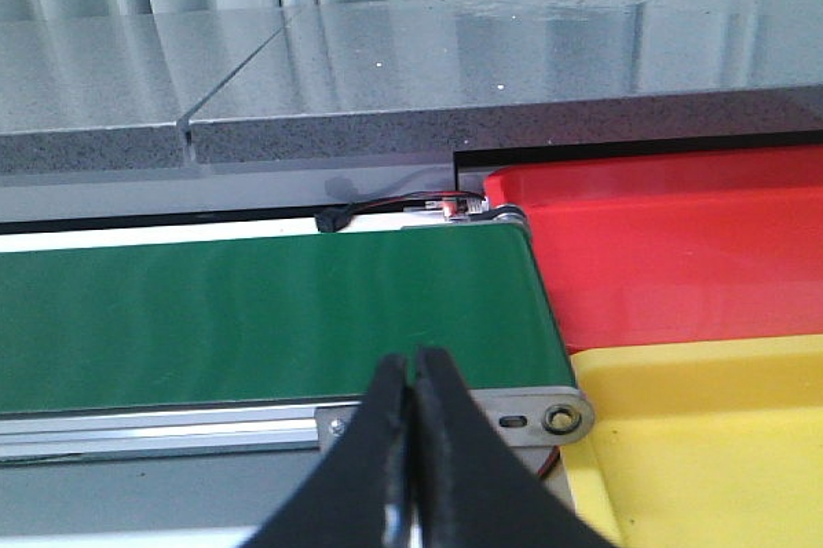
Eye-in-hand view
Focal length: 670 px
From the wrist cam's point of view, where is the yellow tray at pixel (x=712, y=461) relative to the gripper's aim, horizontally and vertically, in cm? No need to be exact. right by 14, down by 14
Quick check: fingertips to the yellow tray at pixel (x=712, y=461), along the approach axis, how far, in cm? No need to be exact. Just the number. 16
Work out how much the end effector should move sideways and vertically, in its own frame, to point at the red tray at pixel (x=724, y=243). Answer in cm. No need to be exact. right by 23, down by 12
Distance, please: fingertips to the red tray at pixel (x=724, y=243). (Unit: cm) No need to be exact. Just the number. 45
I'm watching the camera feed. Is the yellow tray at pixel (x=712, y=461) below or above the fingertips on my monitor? below
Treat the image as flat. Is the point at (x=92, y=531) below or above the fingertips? below
